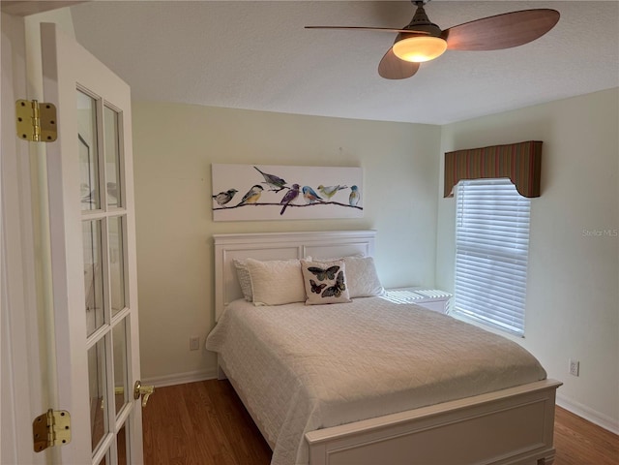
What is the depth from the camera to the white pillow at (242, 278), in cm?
339.2
